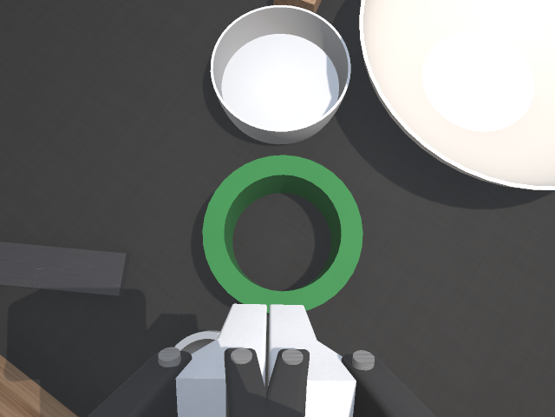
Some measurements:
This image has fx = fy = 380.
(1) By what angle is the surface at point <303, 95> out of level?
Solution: ~0°
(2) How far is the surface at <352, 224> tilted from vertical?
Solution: ~90°
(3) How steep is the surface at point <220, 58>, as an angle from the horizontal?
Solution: ~85°
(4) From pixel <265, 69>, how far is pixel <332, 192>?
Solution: ~132 millimetres
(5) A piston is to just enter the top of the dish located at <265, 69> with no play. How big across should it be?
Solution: ~102 millimetres
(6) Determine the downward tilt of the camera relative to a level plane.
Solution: ~78°
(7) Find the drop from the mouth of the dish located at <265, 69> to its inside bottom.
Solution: ~28 millimetres
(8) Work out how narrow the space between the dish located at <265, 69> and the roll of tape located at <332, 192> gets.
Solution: ~23 millimetres
